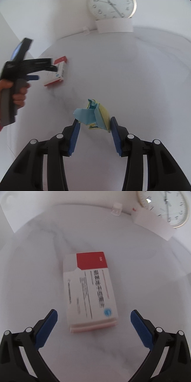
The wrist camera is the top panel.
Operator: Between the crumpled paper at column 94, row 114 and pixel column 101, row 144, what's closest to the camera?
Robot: The crumpled paper at column 94, row 114 is closer to the camera.
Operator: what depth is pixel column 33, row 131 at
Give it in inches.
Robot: Roughly 9.0in from the viewpoint.
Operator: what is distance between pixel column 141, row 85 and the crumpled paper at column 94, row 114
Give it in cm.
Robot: Close to 16.0cm.
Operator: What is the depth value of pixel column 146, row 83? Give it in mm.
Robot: 205mm, roughly.
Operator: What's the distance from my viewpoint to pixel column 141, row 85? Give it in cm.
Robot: 20.5cm.
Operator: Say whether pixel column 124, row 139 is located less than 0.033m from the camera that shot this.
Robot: Nope.
